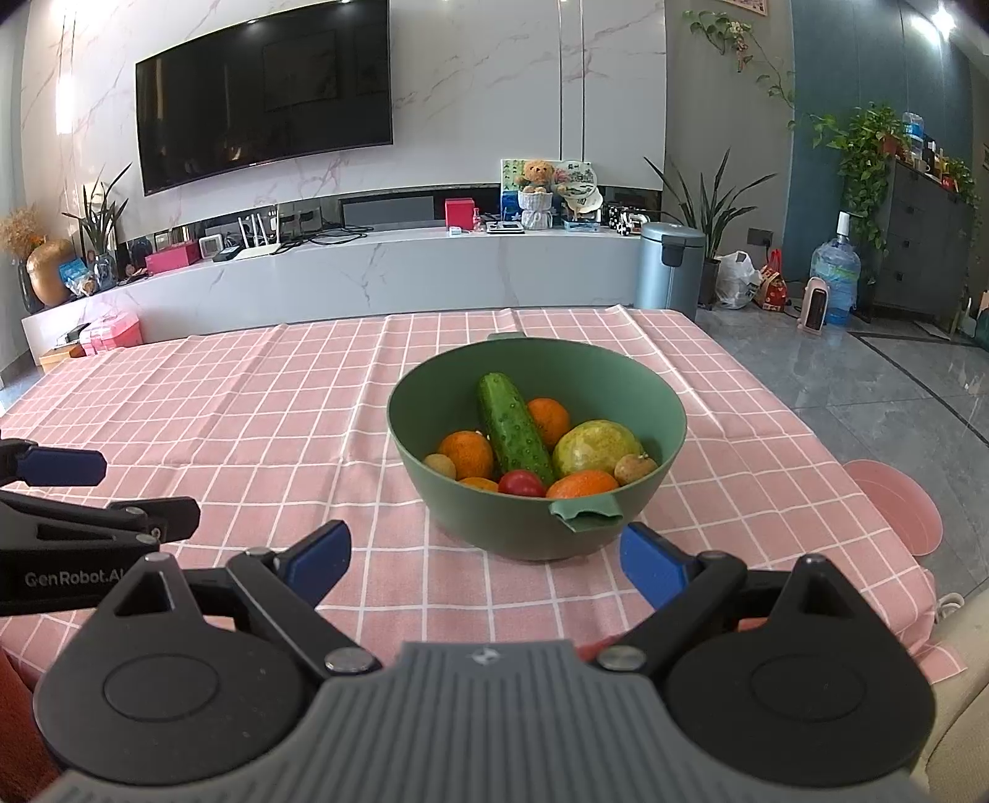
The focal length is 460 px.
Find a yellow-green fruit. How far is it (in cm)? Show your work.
Position in the image: (595, 444)
Endpoints: (554, 449), (641, 445)
Size in pixels = √((641 − 554)² + (449 − 445)²) = 87 px
Physical size ≈ 5.7 cm
Distance = focal length × physical size / size in pixels = 460 × 5.7 / 87 = 30.1 cm
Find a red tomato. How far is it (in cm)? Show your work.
Position in the image: (517, 480)
Endpoints: (500, 480), (542, 484)
Size in pixels = √((542 − 500)² + (484 − 480)²) = 42 px
Physical size ≈ 2.5 cm
Distance = focal length × physical size / size in pixels = 460 × 2.5 / 42 = 27.4 cm
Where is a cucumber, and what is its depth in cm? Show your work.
Position in the image: (513, 433)
Endpoints: (491, 442), (535, 423)
Size in pixels = √((535 − 491)² + (442 − 423)²) = 48 px
Physical size ≈ 3.3 cm
Distance = focal length × physical size / size in pixels = 460 × 3.3 / 48 = 31.6 cm
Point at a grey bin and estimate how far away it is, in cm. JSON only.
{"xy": [671, 263], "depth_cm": 140.7}
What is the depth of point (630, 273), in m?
1.75
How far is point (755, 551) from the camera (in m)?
0.27
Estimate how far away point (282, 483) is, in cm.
34.2
